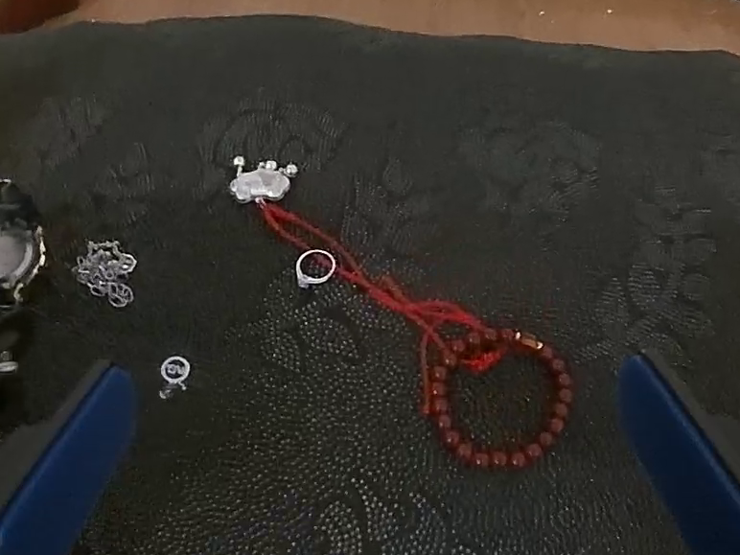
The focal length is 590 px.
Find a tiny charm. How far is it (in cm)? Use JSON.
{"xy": [175, 372], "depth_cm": 24.9}
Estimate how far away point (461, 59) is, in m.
0.412
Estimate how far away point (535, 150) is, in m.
0.350
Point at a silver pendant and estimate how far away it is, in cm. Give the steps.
Location: (264, 182)
Edges: (233, 178), (290, 185)
Span in the image = sqrt((290 - 233)^2 + (185 - 178)^2) = 57 px
Actual span: about 3.3 cm
Depth = focal length * actual span / span in the image = 590 * 3.3 / 57 = 34.2 cm
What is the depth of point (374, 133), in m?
0.358
